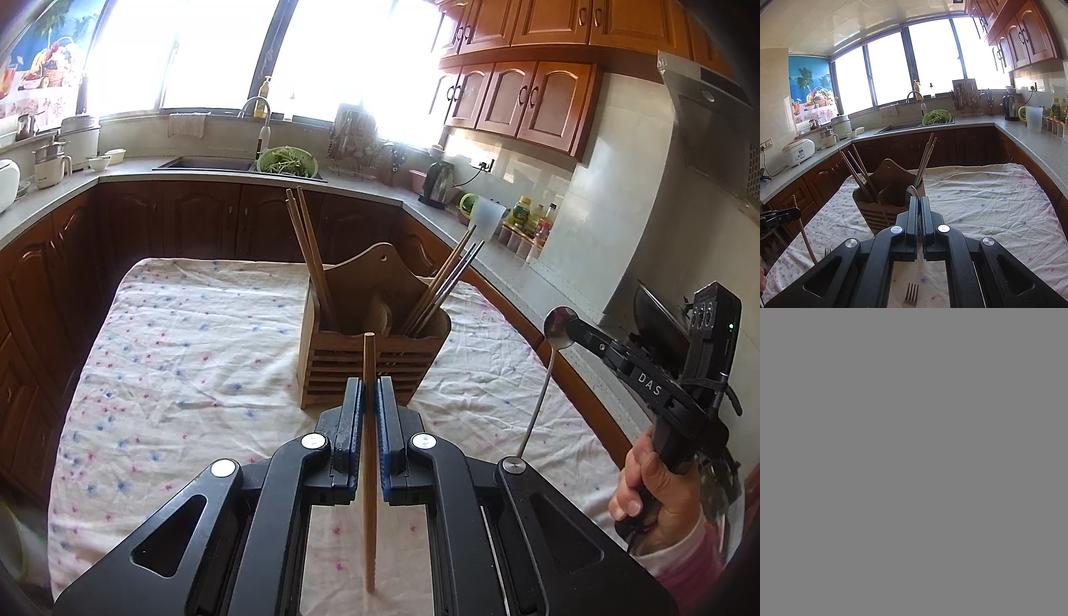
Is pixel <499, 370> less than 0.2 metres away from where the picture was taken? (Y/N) N
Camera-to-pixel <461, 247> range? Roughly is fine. It's roughly 0.3 metres from the lens.
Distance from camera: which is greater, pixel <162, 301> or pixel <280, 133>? Pixel <280, 133> is further away.
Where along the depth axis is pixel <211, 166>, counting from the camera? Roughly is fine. 1.2 metres, roughly.
